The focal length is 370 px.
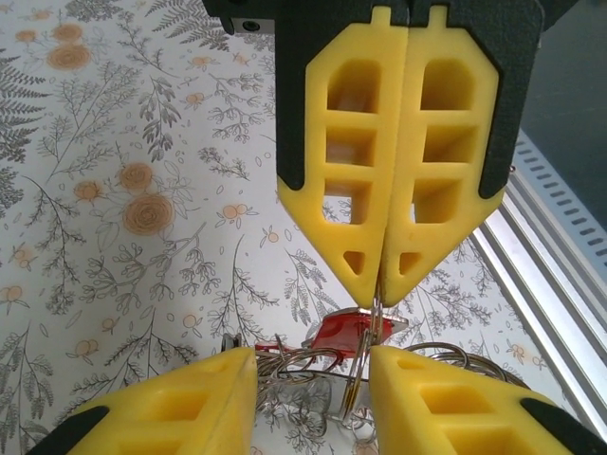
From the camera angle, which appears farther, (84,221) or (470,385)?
(84,221)

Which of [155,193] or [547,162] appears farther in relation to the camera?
[547,162]

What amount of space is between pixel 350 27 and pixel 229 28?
0.218 ft

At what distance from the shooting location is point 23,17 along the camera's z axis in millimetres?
399

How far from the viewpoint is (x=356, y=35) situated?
7.1cm

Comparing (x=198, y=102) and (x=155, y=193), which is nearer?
(x=155, y=193)

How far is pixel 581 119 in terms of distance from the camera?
0.415 m

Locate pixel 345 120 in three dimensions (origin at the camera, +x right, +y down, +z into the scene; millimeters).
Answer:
(8, -22, 76)

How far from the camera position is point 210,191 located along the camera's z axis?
0.315 meters

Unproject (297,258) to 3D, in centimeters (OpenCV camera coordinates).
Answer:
(-0.7, 2.4, 29.3)

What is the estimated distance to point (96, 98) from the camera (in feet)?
1.160

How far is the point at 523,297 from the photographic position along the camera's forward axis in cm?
29.9

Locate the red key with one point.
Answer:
(343, 332)

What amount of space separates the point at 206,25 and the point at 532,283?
1.428 ft

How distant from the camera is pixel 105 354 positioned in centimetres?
24.3

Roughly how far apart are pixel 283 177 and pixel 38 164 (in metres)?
0.323

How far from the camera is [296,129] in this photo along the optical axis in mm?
77

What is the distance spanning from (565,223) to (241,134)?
31.5 cm
